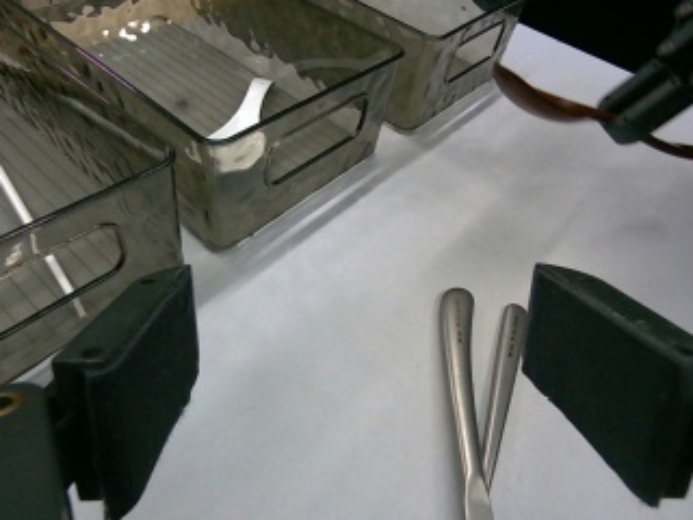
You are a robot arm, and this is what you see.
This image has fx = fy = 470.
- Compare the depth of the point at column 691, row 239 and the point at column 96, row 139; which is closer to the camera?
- the point at column 96, row 139
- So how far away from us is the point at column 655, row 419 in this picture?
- 0.070 m
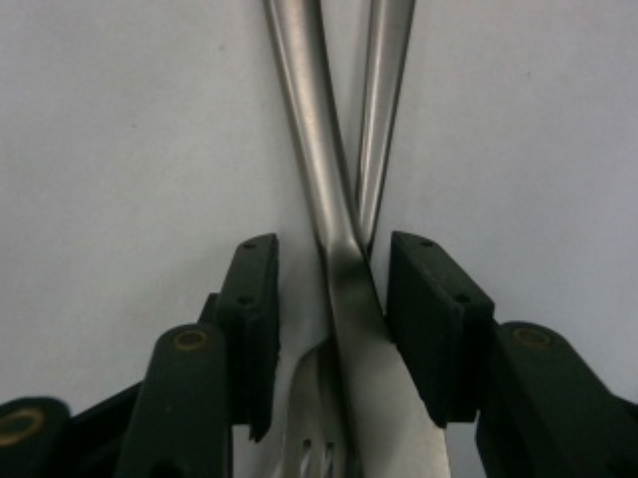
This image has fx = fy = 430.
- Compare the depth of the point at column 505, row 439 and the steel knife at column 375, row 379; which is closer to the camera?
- the point at column 505, row 439
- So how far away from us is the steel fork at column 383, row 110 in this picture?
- 0.114 m
